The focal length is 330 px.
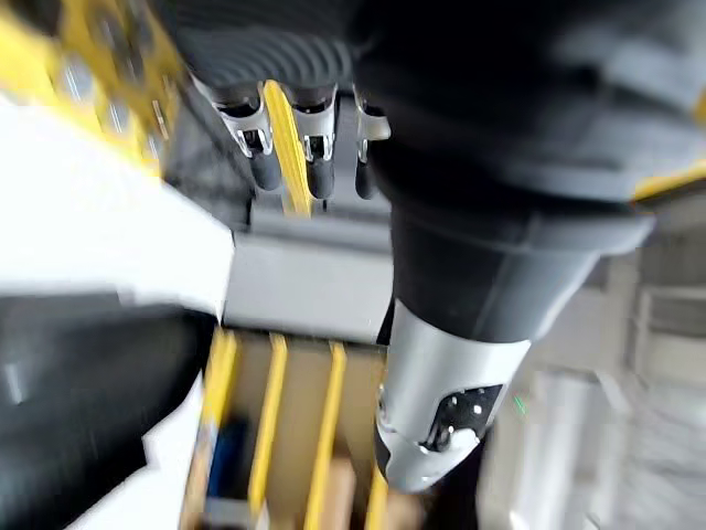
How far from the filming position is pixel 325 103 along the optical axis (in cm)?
13.7

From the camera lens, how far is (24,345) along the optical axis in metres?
0.180

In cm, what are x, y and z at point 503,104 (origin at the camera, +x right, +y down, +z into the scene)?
(2.1, -2.5, 5.1)

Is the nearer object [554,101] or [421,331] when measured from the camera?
[554,101]

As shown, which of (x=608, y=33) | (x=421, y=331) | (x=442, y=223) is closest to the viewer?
(x=608, y=33)

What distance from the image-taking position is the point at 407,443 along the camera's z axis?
0.146 meters

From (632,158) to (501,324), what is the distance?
0.172 feet

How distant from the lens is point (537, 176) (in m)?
0.057

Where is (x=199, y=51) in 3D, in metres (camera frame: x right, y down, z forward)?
(-0.035, -0.047, 0.072)

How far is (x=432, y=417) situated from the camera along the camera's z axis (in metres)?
0.131

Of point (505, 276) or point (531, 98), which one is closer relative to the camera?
point (531, 98)

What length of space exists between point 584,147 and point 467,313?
0.053 metres

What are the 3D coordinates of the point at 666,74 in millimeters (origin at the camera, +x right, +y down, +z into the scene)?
(42, -27, 46)

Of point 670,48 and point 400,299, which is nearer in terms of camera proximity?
point 670,48

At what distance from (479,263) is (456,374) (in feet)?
0.176

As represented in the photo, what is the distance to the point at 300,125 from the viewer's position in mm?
152

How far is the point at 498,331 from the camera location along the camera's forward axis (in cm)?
9.7

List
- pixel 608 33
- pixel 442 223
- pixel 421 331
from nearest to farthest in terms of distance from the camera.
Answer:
1. pixel 608 33
2. pixel 442 223
3. pixel 421 331

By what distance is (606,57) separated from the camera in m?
0.043

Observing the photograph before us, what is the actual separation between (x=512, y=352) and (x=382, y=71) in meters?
0.089

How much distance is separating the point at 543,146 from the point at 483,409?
105mm

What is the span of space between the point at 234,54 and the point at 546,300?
0.095 m

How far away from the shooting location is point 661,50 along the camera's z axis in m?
0.042
